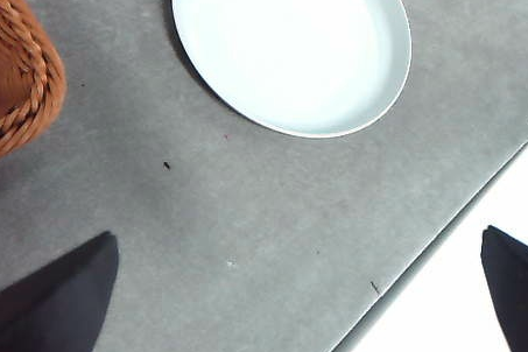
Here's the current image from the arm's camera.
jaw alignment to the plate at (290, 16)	9 millimetres left and 1 millimetre up.
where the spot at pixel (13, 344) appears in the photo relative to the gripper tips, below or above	Below.
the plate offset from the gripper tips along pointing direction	298 millimetres.
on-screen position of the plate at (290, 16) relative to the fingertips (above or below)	Above.
